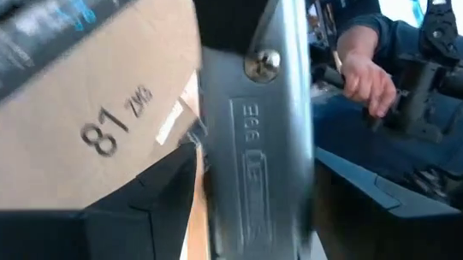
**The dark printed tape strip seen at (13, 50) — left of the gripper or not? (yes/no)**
Yes.

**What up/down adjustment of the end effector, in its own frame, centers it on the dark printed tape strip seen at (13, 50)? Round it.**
Up: 3 cm.

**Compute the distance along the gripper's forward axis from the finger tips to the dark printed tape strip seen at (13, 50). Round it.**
Approximately 7 cm.

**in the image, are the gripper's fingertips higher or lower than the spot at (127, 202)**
Higher.

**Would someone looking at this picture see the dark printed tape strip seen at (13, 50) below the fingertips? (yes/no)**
No.

